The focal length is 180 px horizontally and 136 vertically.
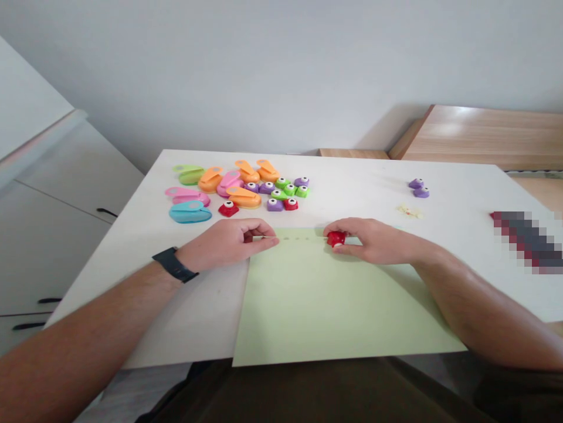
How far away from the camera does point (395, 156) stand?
3.059 feet

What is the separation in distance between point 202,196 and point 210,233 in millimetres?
135

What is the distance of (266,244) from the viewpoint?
0.28 m

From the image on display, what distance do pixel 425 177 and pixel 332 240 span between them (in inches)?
15.21

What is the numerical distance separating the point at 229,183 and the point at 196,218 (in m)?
0.10

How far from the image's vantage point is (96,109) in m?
0.85

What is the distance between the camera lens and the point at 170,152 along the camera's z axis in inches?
18.70

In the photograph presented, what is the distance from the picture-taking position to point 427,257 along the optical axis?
0.21 meters

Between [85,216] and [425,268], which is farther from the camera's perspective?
[85,216]

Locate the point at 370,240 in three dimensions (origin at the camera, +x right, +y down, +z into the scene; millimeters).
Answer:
(124, 52, 242)

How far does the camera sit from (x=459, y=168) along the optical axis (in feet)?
1.59

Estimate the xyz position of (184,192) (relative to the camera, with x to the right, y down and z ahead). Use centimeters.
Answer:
(-17.1, -4.4, 34.5)

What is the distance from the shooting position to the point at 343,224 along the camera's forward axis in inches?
11.07

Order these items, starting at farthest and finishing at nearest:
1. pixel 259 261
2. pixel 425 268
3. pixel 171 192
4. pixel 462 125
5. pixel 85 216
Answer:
pixel 462 125 > pixel 85 216 > pixel 171 192 > pixel 259 261 > pixel 425 268

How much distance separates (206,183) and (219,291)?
251 mm

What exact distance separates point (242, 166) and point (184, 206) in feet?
0.51

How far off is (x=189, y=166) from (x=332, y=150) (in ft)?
2.74

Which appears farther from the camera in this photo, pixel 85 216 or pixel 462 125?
pixel 462 125

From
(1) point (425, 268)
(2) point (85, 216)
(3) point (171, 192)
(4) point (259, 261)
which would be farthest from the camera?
(2) point (85, 216)

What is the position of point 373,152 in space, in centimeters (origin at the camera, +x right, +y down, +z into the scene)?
(53.4, -45.3, 99.9)

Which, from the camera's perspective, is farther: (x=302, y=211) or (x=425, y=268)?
(x=302, y=211)

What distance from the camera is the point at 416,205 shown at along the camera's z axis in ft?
1.29

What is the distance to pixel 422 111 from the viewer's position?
2.637 ft
